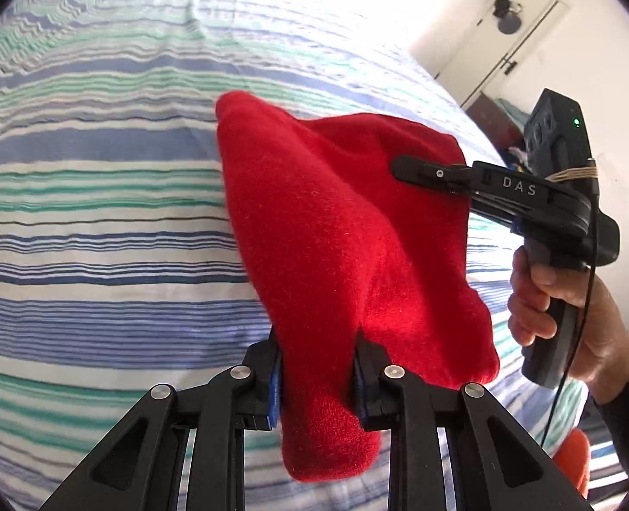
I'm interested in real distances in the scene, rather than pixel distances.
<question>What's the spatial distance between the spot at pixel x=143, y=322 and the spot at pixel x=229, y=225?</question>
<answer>~0.120 m</answer>
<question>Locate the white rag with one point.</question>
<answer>no white rag in view</answer>
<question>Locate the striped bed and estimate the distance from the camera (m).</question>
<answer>x=102, y=208, 0.193 m</answer>
